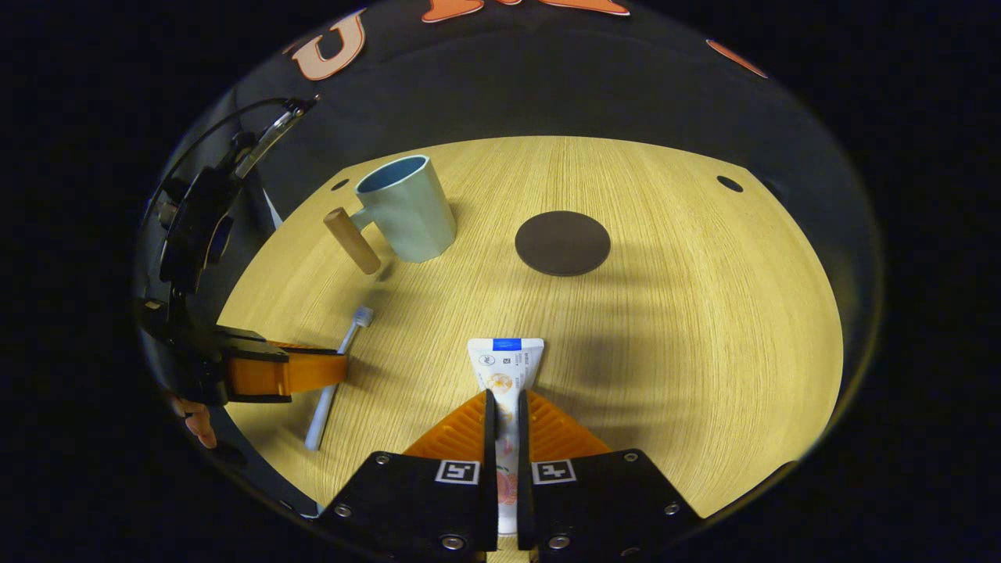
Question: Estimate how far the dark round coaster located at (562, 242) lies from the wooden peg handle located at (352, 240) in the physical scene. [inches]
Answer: Approx. 8.9 in.

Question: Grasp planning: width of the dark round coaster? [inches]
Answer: Approx. 4.4 in.

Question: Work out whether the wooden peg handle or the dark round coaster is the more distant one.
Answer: The dark round coaster.

